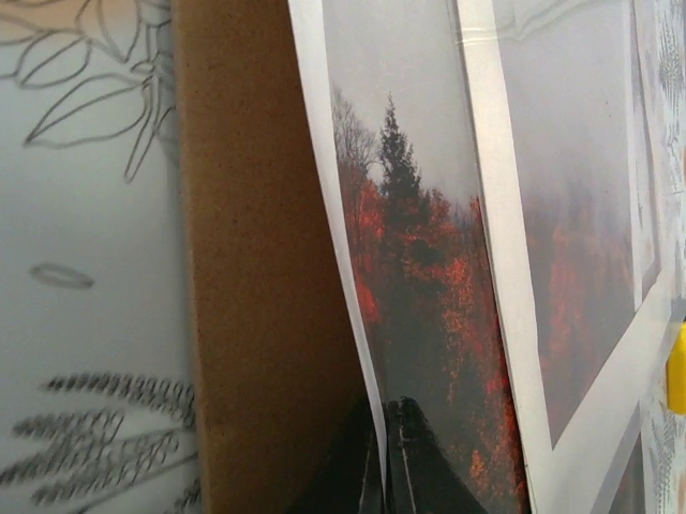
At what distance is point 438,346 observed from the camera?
12.1cm

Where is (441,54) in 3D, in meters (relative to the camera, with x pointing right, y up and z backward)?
(0.027, 0.057, -0.127)

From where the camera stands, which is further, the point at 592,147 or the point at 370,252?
the point at 592,147

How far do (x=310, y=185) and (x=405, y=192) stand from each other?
0.030 meters

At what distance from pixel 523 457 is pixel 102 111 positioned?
16.1 centimetres

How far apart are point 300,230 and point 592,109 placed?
0.202 meters

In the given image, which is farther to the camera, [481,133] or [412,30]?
[481,133]

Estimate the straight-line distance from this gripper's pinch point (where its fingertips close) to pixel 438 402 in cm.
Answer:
3.1

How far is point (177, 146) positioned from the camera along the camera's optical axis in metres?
0.075

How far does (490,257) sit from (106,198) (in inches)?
4.32

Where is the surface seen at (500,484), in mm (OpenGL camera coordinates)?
(51, -73, -146)

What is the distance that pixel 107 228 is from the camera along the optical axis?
0.068 meters

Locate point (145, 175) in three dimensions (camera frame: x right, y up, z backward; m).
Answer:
(-0.029, 0.012, -0.072)

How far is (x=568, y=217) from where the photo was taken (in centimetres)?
19.7

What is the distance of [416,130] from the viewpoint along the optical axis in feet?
0.383

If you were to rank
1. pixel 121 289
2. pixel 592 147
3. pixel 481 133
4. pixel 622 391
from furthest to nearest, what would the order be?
pixel 622 391
pixel 592 147
pixel 481 133
pixel 121 289

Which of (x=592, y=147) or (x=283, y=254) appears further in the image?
(x=592, y=147)

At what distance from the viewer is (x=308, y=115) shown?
0.091 m

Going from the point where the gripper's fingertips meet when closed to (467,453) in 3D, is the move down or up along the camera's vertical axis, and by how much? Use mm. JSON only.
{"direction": "down", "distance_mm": 23}

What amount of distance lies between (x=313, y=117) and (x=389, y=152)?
24 mm

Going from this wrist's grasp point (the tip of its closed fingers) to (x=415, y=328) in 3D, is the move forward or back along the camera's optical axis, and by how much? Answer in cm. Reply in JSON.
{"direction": "forward", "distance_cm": 1.9}

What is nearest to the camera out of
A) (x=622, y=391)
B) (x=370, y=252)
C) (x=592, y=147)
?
(x=370, y=252)

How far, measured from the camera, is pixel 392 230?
4.26 inches

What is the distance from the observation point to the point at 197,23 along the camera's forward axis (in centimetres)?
7.8

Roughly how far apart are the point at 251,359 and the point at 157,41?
54mm

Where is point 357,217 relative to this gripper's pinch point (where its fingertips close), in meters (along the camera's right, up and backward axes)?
(-0.006, 0.043, -0.005)

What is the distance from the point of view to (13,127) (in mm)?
61
